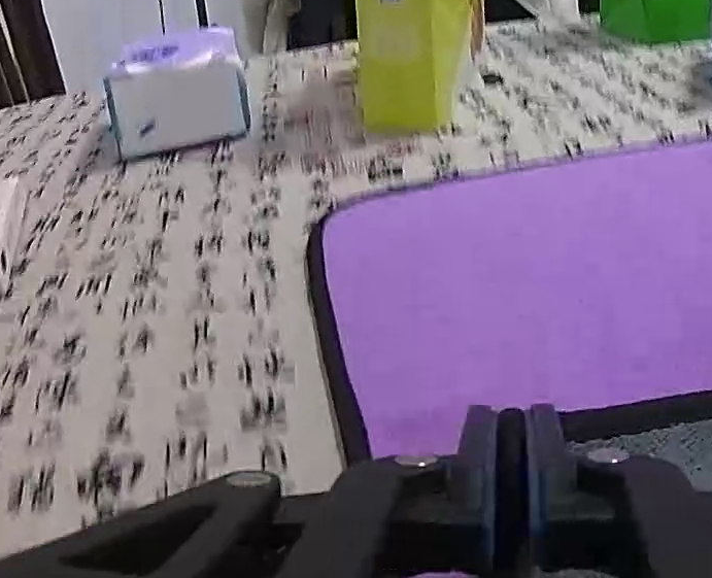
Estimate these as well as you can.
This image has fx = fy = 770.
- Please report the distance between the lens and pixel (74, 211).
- 472 millimeters
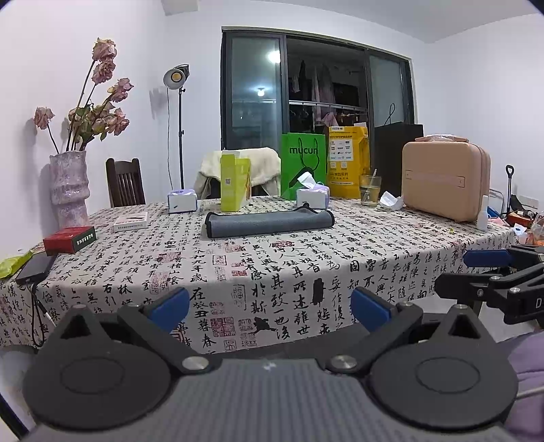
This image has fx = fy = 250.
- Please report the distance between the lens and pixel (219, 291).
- 349 millimeters
